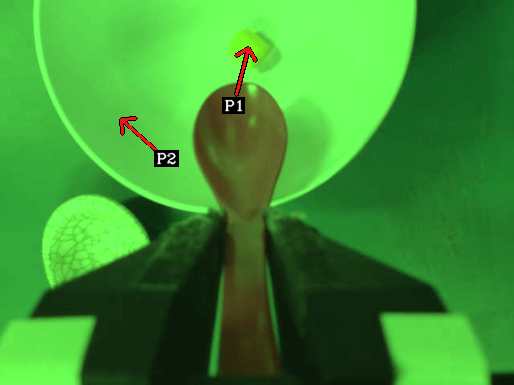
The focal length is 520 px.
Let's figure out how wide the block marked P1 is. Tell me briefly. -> About 0.7 inches.
